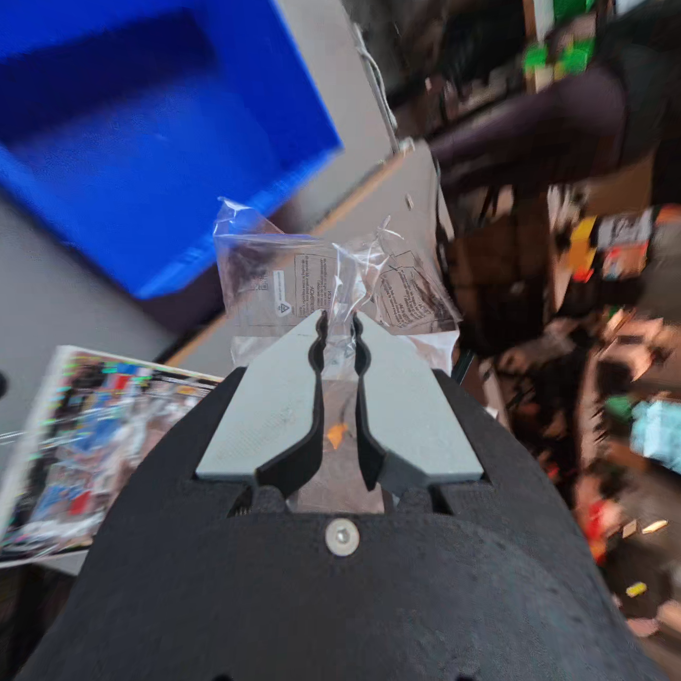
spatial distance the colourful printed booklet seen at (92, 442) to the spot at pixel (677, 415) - 233.6 inches
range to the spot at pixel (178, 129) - 12.6 inches
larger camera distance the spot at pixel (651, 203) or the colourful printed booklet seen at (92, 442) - the spot at pixel (651, 203)
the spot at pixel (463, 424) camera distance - 3.0 inches
